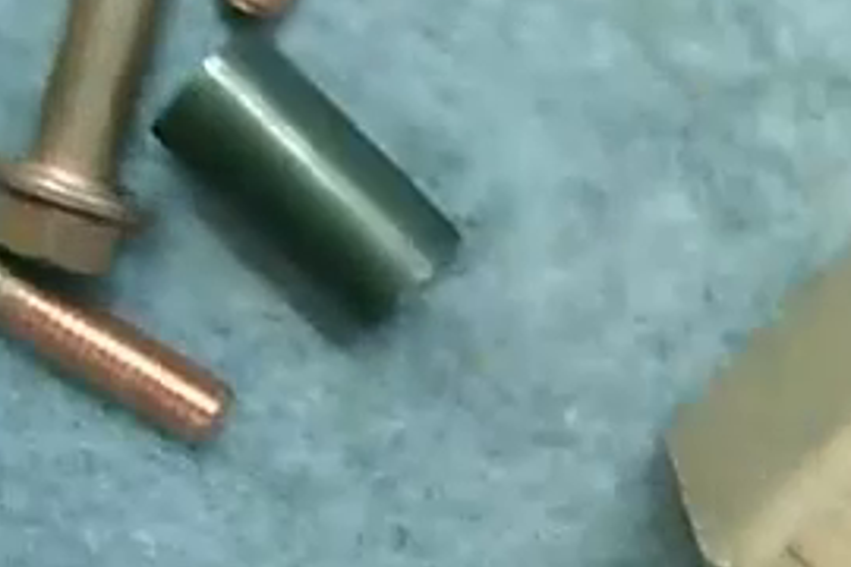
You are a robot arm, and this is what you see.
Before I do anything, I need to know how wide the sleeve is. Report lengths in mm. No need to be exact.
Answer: The real width of the sleeve is roughly 16 mm.
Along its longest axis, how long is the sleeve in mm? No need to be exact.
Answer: The estimated length of the sleeve is 35 mm.
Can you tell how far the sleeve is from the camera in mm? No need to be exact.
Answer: The sleeve is at a depth of 163 mm.
